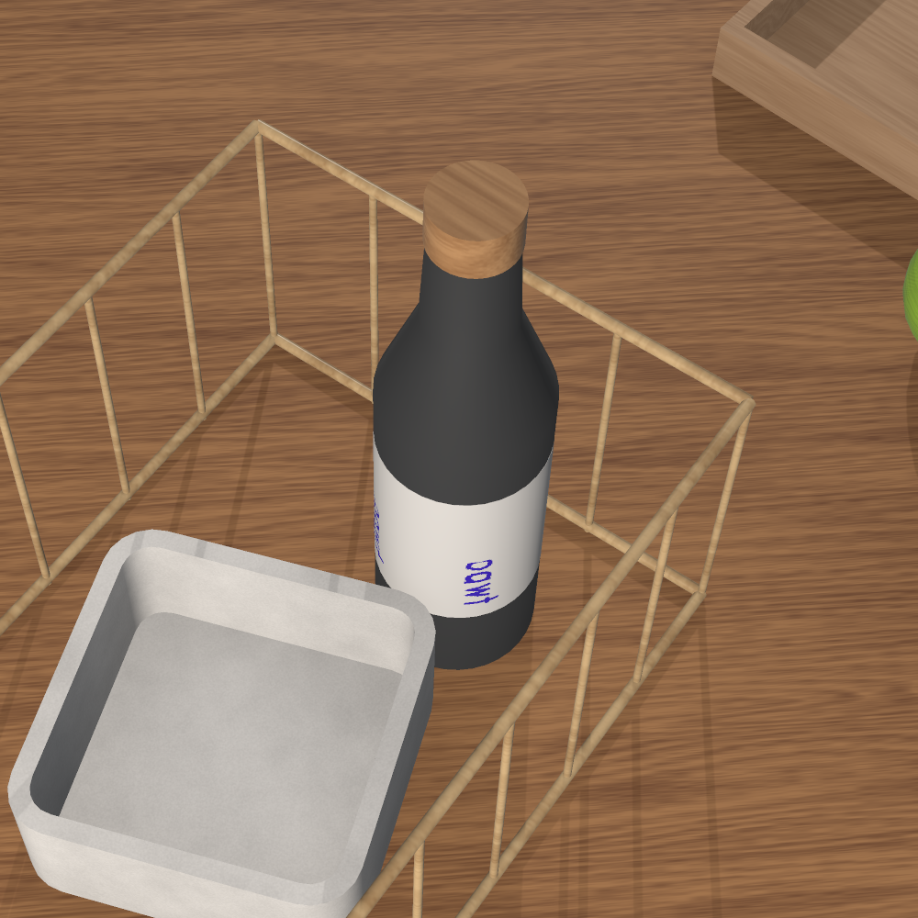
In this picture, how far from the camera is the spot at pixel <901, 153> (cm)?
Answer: 88.4 centimetres
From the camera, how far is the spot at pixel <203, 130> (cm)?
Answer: 90.7 centimetres
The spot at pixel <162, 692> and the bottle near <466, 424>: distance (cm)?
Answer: 18.5 centimetres
